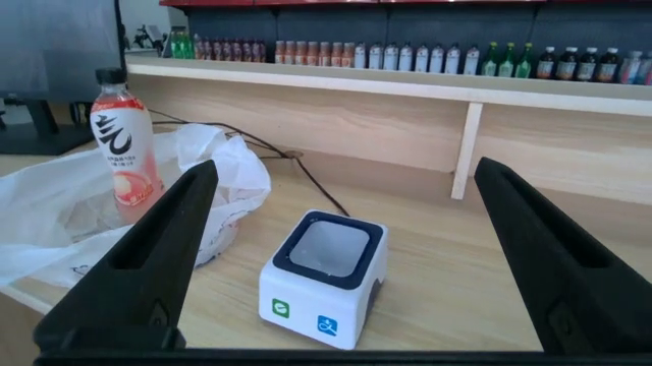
Operator: Tell me if the spot at (505, 43) is beyond 200 in from the camera.
1. No
2. Yes
Robot: 1
Operator: Depth check: is the spot at (283, 170) in front of the spot at (472, 210) from the camera's point of view?
1. Yes
2. No
Robot: 2
Operator: What's the depth of the spot at (545, 307) in this frame?
1. 2 in
2. 3 in
Robot: 2
Operator: Quick one: depth of the spot at (161, 229)?
1. 4 in
2. 2 in
Robot: 1
